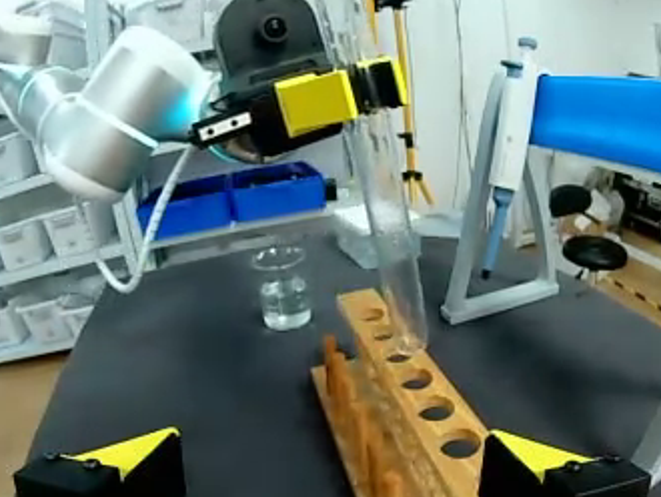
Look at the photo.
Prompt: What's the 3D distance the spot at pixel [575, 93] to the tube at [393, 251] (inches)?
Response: 9.3 inches

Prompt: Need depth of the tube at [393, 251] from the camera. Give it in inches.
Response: 8.1 inches

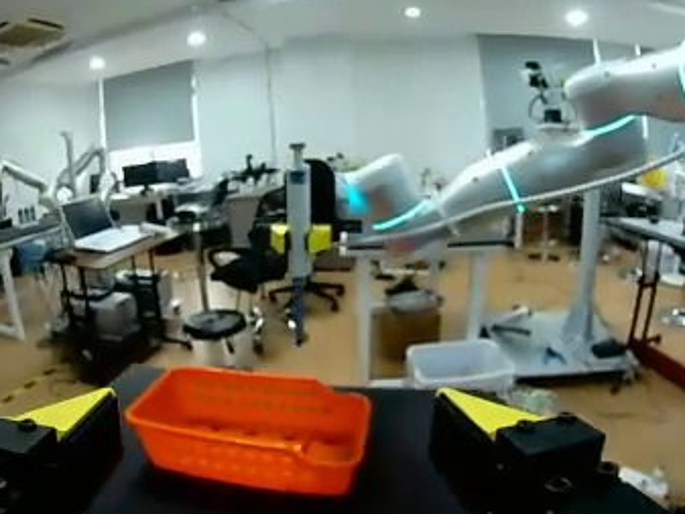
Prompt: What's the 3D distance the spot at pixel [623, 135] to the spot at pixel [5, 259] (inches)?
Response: 130.4 inches

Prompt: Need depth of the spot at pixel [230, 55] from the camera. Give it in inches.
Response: 198.4 inches

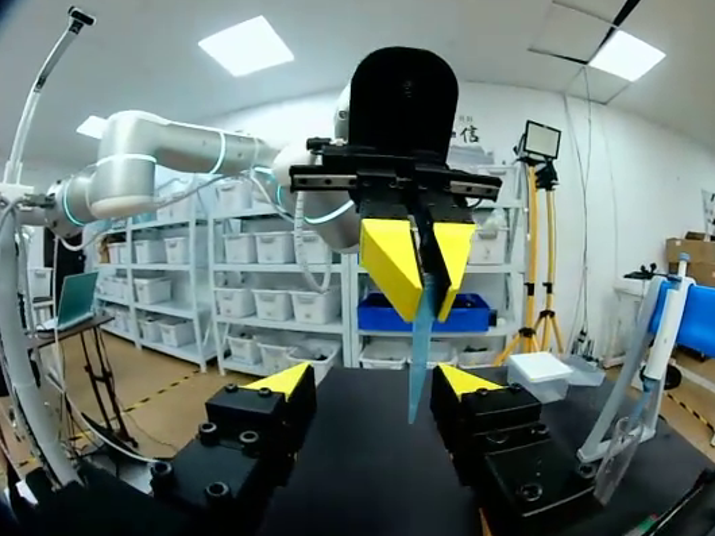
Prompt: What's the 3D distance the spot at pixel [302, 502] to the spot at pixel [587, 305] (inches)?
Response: 107.9 inches

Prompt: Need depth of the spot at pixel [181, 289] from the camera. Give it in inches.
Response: 110.3 inches

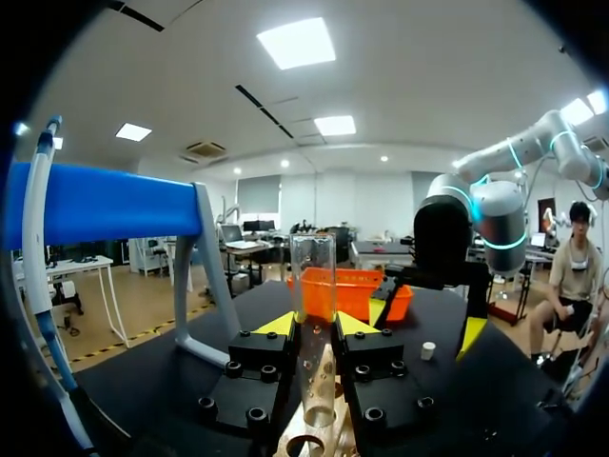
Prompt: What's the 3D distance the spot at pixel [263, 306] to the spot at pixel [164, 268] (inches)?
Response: 169.6 inches

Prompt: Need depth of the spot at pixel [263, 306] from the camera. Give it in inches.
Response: 19.9 inches

